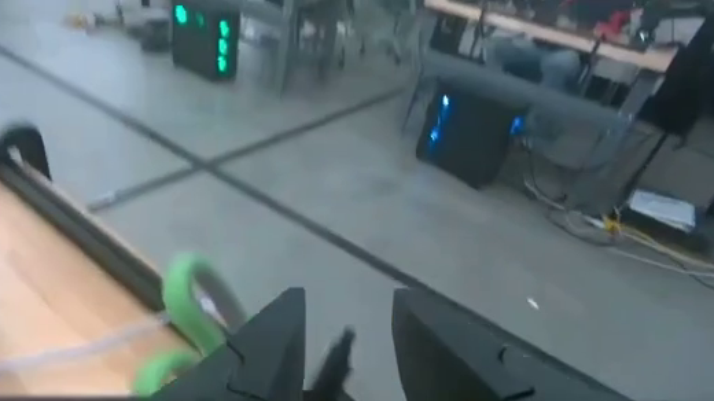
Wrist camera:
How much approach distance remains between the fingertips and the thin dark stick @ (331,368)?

Roughly 7cm ahead of the tips.

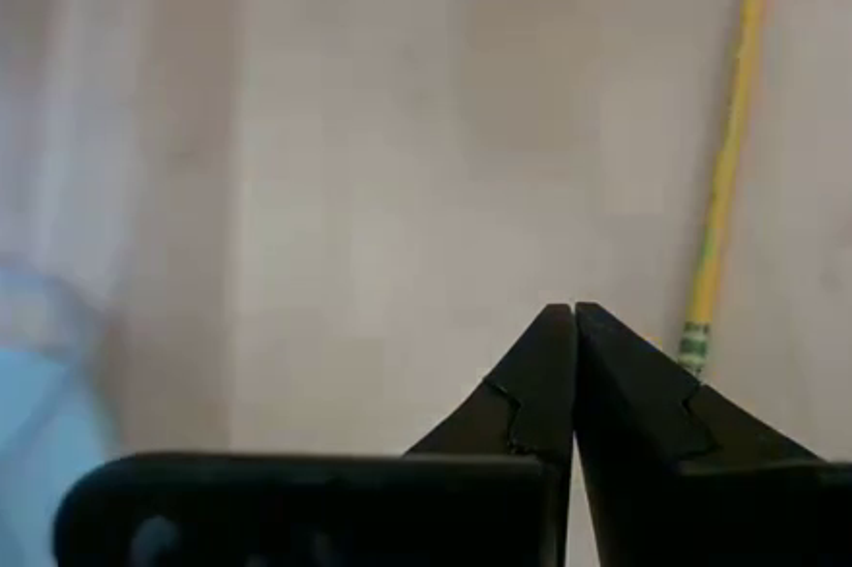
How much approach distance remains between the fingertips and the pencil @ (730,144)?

Roughly 11cm ahead of the tips.

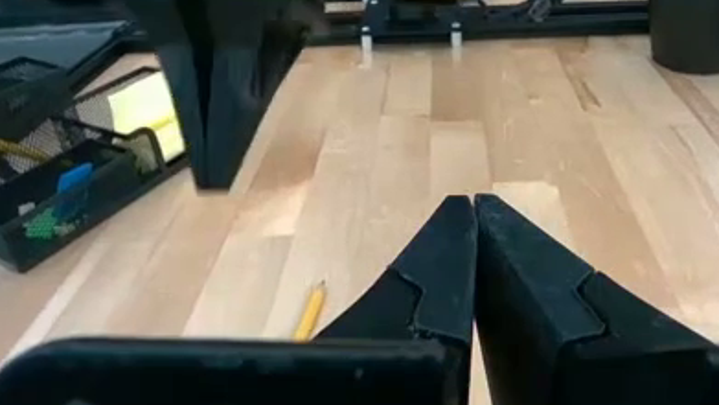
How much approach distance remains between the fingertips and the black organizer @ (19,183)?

Roughly 29cm ahead of the tips.

